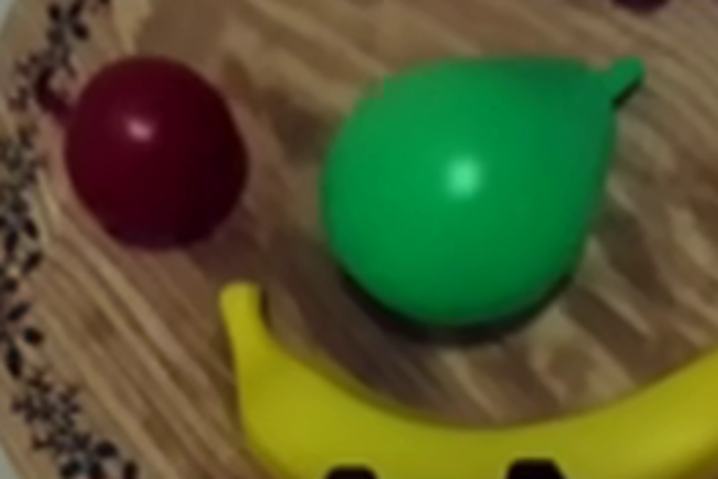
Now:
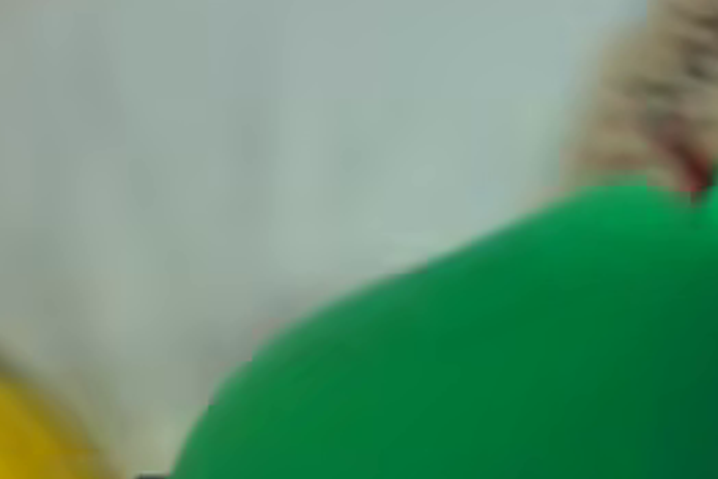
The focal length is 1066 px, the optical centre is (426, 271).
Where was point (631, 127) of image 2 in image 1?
[13, 103]
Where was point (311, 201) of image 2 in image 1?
out of view
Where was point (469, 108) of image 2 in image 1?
out of view
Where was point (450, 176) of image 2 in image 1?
out of view
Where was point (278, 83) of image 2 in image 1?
out of view
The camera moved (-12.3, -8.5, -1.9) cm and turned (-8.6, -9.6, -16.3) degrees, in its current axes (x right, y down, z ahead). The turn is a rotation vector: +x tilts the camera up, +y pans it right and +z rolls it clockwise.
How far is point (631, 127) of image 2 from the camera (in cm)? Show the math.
Match in image 1: (13, 103)
Lens distortion: too large to triangulate
Depth ≈ 35.4 cm
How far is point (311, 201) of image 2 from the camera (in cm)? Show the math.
Match in image 1: out of view, so can't triangulate
Depth ≈ 40.6 cm
